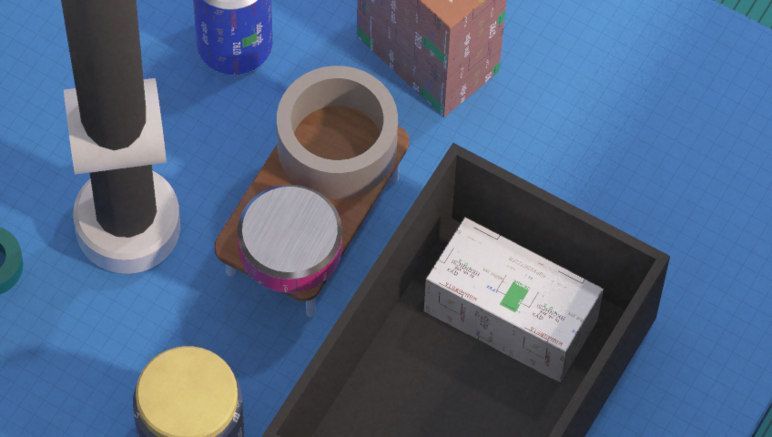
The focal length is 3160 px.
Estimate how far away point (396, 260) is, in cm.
255.1
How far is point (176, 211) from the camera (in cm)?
263.5
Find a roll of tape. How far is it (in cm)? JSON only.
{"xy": [343, 94], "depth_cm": 262.9}
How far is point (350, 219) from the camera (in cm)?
260.2
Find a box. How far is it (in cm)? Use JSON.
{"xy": [512, 299], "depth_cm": 256.6}
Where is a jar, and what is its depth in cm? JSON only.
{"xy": [187, 396], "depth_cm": 248.0}
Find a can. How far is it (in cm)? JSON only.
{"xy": [289, 238], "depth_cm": 255.4}
